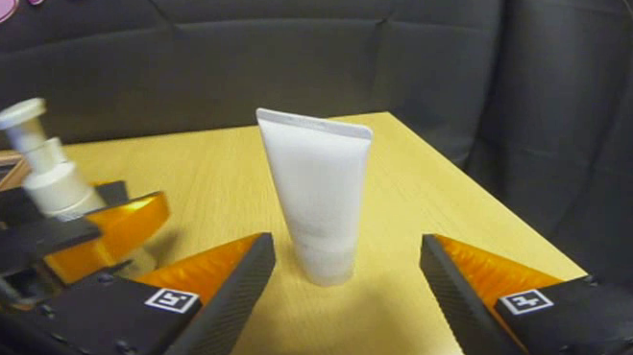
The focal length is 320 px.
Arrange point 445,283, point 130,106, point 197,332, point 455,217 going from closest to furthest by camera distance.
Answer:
point 197,332 < point 445,283 < point 455,217 < point 130,106

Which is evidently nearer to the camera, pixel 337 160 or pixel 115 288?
pixel 115 288

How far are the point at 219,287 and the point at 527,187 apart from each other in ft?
2.092

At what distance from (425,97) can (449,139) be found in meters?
0.143

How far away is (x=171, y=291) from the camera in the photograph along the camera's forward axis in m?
0.089

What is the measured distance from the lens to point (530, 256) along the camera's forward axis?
22.0 centimetres

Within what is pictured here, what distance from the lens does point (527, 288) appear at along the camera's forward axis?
8.5cm

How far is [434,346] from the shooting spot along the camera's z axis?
0.169m

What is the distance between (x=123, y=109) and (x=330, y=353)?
1.472ft

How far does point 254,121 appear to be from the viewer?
474mm

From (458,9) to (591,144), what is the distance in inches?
15.19

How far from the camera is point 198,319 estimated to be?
81 mm

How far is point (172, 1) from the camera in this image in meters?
0.307

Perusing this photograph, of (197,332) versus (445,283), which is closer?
(197,332)

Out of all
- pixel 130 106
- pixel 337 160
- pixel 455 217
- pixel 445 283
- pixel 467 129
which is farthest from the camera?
pixel 467 129

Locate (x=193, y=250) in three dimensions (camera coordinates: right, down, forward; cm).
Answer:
(-11.2, 7.9, 25.9)

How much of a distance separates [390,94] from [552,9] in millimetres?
372

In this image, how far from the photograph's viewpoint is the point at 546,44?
0.389 metres

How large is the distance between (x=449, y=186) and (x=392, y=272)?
14.5 cm

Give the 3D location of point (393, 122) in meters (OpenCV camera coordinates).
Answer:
(0.124, -0.100, 0.478)

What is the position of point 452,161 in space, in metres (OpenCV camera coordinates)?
(0.310, -0.034, 0.651)

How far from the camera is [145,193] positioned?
33.3 centimetres

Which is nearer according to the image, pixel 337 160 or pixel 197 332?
pixel 197 332
